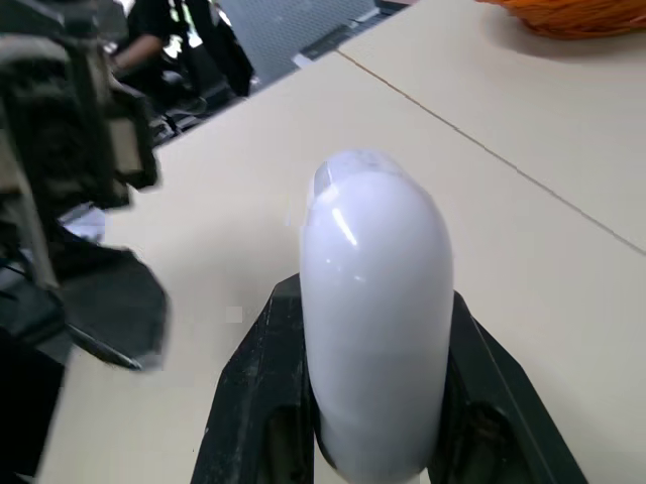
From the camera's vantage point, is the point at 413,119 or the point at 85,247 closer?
the point at 85,247

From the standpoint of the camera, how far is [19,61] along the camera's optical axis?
114mm

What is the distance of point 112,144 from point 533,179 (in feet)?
0.881

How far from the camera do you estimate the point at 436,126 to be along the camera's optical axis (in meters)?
0.382

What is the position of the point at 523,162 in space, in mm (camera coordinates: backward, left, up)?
(-298, -151, 63)

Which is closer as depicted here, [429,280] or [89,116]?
[429,280]

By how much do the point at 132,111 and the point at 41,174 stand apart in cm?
3.8

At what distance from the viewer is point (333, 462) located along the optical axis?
0.065 metres

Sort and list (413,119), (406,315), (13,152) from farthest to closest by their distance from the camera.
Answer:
1. (413,119)
2. (13,152)
3. (406,315)

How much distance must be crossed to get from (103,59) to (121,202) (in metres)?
0.049

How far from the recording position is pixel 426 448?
0.204 ft

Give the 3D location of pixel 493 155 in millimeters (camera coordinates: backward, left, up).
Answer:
(-319, -137, 73)

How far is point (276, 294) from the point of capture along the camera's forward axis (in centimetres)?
7.5

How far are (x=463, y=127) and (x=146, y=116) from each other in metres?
0.294

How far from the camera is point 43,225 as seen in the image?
0.134 m

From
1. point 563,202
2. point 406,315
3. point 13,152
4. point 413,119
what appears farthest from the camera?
point 413,119

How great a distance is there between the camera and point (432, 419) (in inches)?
2.42

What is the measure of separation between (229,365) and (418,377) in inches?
1.16

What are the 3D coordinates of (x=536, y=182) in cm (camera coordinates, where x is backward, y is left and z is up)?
(-28.1, -15.2, 4.5)

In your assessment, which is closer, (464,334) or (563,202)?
(464,334)

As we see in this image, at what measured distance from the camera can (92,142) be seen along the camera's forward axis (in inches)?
5.34

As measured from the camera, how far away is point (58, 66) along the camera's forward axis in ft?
0.394

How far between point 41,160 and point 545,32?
0.452m
